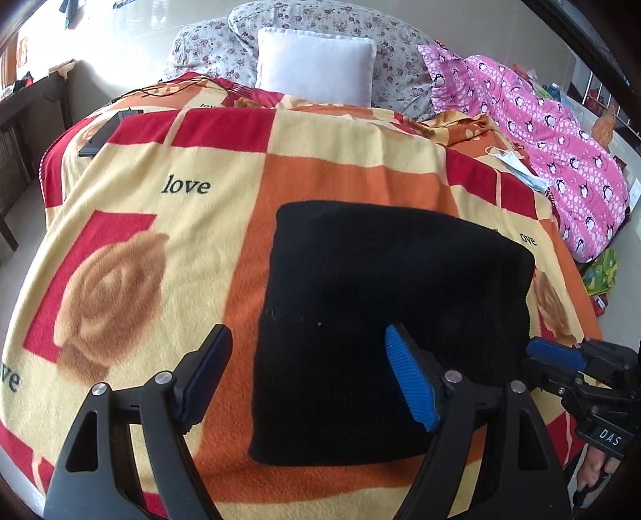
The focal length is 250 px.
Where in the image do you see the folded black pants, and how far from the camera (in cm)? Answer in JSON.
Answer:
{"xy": [385, 320], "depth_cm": 11.7}

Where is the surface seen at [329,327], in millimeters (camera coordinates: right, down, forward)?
(10, 30, 111)

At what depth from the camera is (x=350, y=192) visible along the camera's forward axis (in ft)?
0.803

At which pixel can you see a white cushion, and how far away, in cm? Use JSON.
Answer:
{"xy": [316, 64], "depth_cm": 57.5}

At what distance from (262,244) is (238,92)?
0.633 meters

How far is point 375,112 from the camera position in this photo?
567 millimetres

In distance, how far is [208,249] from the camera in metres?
0.181

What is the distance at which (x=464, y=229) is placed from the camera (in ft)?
0.468

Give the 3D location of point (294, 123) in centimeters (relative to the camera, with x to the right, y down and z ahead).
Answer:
(-1.6, -16.6, 26.2)

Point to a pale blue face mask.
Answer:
(517, 168)

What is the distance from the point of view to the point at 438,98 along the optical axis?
70.1cm

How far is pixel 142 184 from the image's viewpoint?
0.214 m

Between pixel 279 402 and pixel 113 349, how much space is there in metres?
0.117

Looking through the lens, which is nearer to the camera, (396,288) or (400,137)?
(396,288)

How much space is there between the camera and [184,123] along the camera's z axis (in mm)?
244

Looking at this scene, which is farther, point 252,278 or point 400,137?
point 400,137

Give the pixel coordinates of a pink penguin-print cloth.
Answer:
[561,135]

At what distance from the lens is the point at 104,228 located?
0.176 meters

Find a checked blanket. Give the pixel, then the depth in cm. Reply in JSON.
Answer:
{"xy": [200, 240], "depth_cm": 18.5}

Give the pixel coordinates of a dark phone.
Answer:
(101, 134)

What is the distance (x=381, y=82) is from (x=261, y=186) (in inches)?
32.67

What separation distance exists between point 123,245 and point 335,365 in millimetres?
192

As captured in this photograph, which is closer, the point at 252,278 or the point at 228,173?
the point at 252,278
